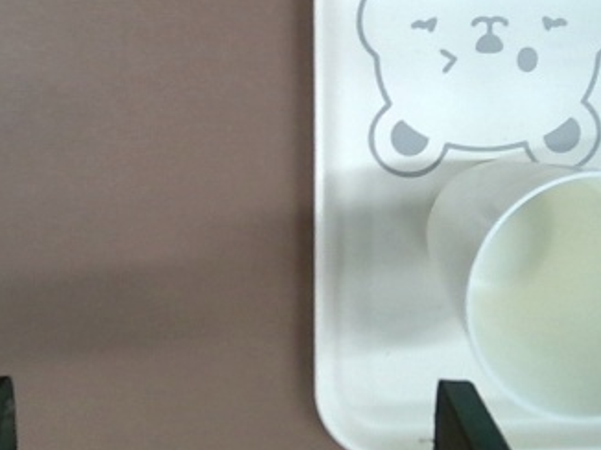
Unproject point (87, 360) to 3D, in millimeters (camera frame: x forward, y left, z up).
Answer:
(298, 88, -55)

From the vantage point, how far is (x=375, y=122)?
280 mm

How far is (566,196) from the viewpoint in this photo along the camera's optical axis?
0.949 feet

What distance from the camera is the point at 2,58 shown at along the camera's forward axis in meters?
0.266

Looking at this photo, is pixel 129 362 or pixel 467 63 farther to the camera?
pixel 129 362

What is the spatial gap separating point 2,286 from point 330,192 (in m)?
0.138

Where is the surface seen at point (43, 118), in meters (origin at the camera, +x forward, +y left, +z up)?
(0.273, 0.101, 0.041)

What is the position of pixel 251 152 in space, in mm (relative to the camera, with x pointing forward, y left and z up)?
(282, 20, 29)

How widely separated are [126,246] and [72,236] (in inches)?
0.85

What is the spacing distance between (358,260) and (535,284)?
0.073 metres

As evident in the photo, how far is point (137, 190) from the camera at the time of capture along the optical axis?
0.926ft

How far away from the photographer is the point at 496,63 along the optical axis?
27.8cm

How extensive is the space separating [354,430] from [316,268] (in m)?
0.072

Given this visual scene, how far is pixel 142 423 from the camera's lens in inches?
12.07

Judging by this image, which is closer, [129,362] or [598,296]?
[598,296]

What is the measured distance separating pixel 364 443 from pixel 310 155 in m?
0.120

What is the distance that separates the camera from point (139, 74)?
27.1 centimetres

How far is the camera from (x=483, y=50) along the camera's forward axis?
0.277 m

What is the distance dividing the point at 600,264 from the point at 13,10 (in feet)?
0.798

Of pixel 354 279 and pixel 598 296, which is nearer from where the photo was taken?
pixel 598 296

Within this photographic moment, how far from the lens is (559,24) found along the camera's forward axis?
10.89 inches
